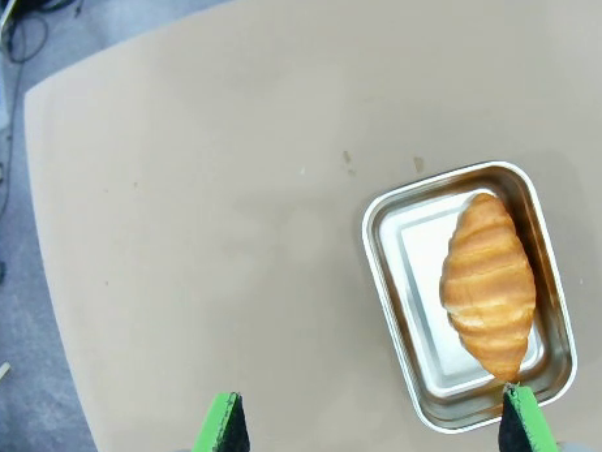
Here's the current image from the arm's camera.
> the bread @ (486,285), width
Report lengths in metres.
approx. 0.07 metres
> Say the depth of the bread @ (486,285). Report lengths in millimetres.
approx. 331 millimetres
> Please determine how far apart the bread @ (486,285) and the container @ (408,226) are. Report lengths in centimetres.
approx. 8 centimetres
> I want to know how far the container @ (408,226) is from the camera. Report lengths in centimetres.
approx. 37 centimetres
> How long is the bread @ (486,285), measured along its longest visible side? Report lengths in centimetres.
approx. 14 centimetres
